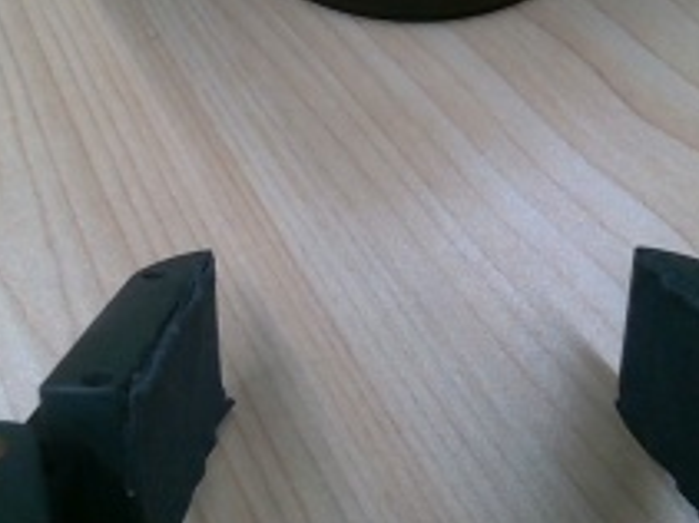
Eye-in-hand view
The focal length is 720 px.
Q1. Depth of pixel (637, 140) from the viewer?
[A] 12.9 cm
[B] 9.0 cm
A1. [A]

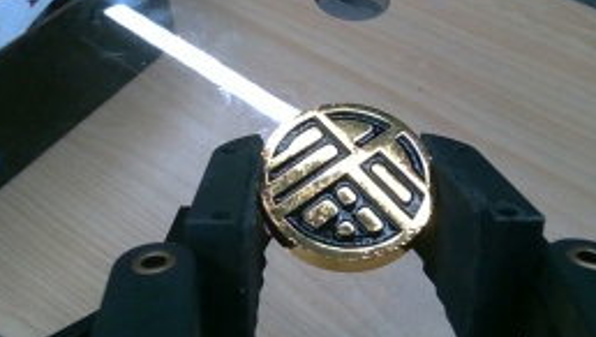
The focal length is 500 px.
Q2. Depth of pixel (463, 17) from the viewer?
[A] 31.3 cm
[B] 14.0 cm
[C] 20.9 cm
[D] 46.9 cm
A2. [A]

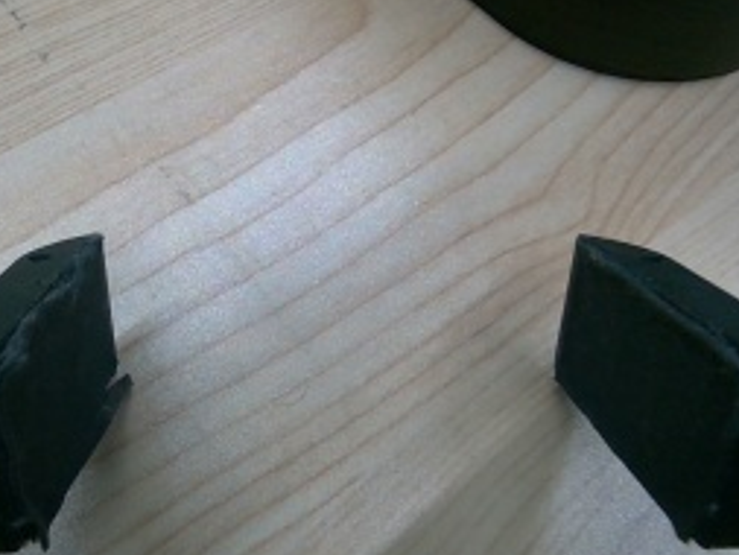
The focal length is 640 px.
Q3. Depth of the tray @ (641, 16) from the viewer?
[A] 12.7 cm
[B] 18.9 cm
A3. [A]

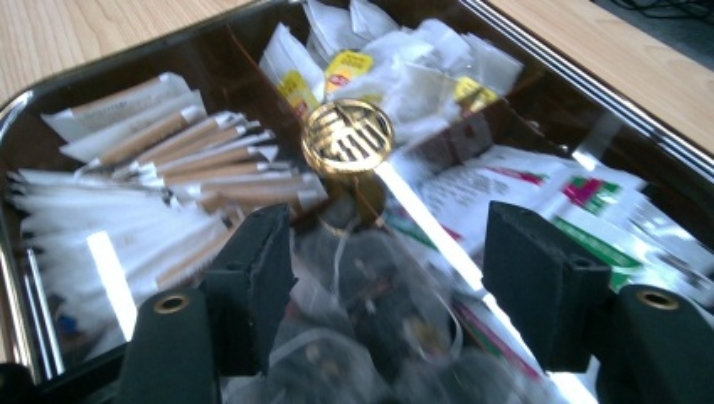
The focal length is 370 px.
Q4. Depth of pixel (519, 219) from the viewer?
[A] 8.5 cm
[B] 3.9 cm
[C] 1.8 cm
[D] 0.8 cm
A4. [A]

